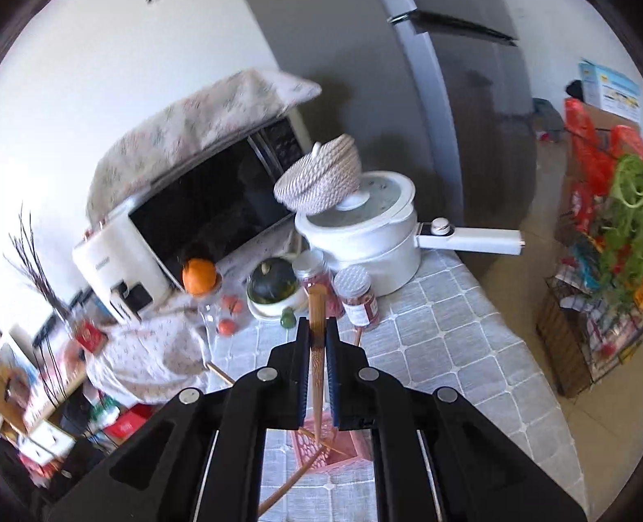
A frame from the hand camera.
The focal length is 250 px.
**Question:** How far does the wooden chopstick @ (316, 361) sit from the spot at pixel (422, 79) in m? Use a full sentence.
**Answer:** The real-world distance between the spot at pixel (422, 79) and the wooden chopstick @ (316, 361) is approximately 0.524 m.

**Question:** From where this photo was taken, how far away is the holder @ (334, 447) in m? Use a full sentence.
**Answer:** The estimated depth of the holder @ (334, 447) from the camera is 0.242 m.

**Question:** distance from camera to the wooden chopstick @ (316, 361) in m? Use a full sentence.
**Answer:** In this image, the depth of the wooden chopstick @ (316, 361) is roughly 0.131 m.

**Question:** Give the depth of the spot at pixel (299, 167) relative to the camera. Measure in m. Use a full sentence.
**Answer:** The camera depth at the spot at pixel (299, 167) is 0.463 m.

